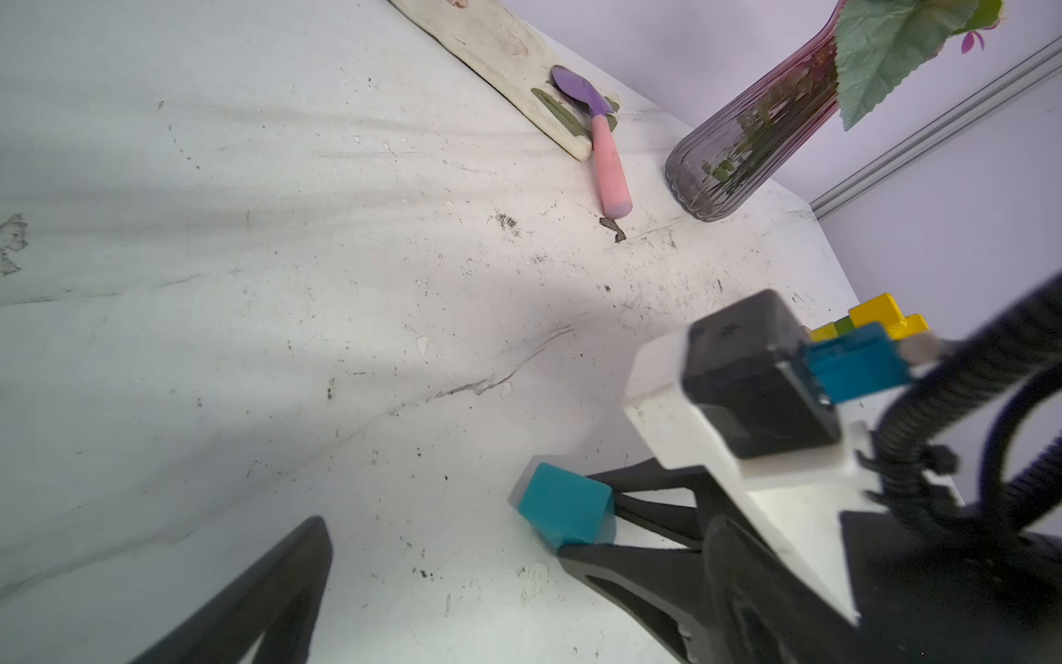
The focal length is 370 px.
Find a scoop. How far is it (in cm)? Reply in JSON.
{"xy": [614, 192], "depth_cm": 34.5}
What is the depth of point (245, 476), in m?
0.15
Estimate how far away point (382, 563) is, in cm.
16.2
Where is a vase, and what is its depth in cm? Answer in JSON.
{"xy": [724, 160], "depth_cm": 42.3}
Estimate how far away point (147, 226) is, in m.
0.17
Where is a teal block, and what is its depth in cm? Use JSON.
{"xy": [566, 503], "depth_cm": 18.7}
